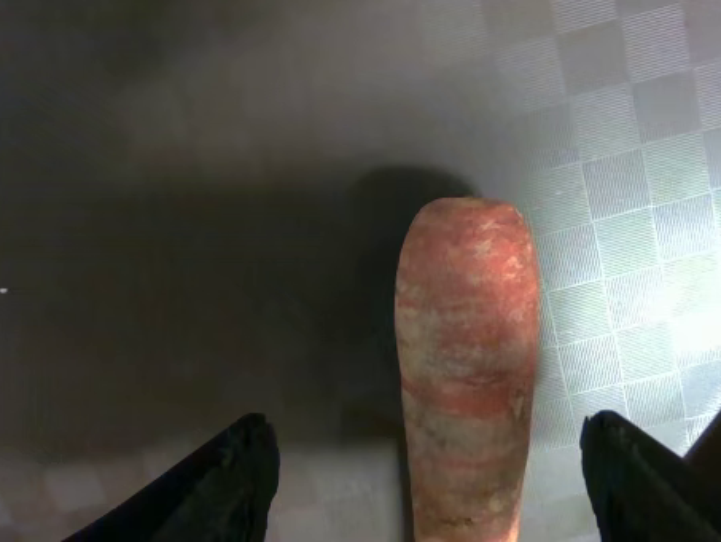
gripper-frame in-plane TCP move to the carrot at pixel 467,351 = 0.01 meters to the right / 0.02 meters up
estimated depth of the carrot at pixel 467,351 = 0.09 meters
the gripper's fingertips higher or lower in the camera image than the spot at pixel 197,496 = higher
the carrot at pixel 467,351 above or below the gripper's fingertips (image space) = above
